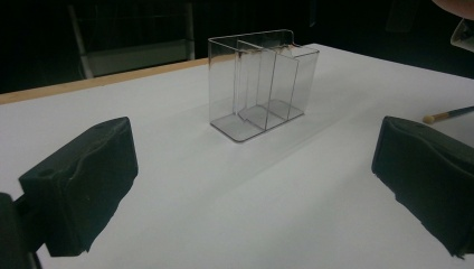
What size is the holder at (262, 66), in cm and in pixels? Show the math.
True size ≈ 12.4 cm
Edge pixels: (263, 33), (264, 131)
Size in pixels = √((264 - 263)² + (131 - 33)²) = 98 px
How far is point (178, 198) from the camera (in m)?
0.204
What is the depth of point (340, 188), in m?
0.224
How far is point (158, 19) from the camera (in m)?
1.863
